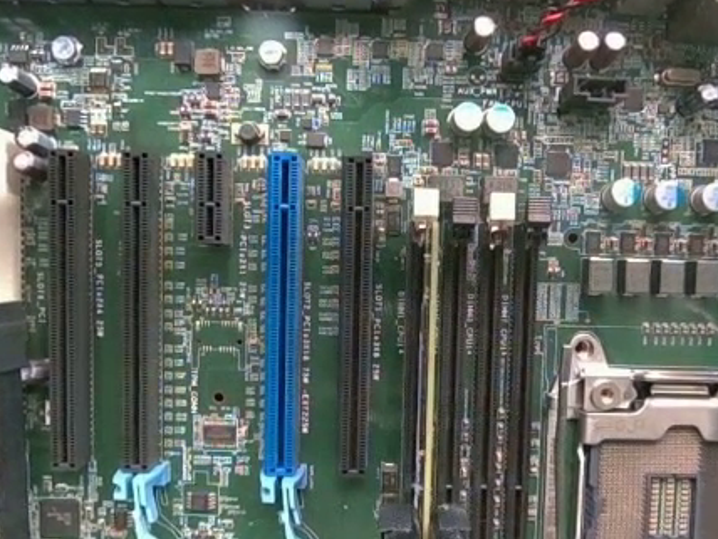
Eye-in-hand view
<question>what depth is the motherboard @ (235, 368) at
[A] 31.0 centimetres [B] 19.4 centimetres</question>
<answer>B</answer>
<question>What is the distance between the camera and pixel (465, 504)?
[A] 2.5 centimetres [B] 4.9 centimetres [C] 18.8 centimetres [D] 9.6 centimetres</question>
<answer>C</answer>
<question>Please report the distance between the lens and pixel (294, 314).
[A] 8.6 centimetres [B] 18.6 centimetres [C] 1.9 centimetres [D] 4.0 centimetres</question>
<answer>B</answer>
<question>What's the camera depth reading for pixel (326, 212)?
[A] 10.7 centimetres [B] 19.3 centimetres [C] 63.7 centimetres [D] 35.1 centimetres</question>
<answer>B</answer>
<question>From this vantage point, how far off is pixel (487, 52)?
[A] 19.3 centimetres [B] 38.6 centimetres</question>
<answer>A</answer>
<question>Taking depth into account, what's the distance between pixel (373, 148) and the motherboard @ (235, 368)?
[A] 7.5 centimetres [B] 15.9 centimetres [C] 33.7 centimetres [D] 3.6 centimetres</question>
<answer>A</answer>
